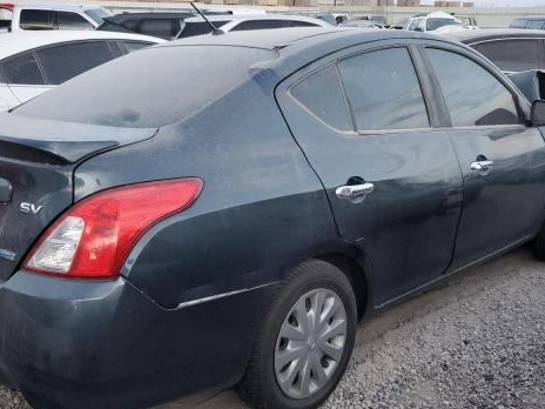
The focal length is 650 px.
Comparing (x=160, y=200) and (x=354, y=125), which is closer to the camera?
(x=160, y=200)

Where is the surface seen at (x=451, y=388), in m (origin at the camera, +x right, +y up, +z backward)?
(0.85, -0.87, -3.13)

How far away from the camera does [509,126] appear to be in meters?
3.98

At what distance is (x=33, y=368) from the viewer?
212 cm

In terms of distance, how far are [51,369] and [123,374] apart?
24 cm

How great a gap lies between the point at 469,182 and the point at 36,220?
2264 millimetres

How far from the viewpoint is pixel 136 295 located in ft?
6.97

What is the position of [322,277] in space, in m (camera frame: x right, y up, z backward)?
(0.21, -0.30, -2.72)

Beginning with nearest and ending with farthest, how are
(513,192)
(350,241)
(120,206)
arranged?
(120,206), (350,241), (513,192)

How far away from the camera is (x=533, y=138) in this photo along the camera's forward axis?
413 cm

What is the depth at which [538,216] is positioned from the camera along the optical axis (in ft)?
14.1

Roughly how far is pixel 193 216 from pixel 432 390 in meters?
1.59

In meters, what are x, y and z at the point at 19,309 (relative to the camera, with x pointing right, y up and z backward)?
(-0.85, -0.35, -2.14)

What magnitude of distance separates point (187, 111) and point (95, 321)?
0.91m

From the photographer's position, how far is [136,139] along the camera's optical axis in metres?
2.31

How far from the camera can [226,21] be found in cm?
1149

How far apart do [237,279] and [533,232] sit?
2.69 metres

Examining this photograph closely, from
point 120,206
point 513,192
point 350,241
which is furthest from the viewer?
point 513,192

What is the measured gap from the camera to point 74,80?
3.38 metres

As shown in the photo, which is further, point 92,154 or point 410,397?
point 410,397

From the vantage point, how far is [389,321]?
381 centimetres

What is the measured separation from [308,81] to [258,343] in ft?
3.73

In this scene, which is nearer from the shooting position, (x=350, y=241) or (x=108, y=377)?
(x=108, y=377)
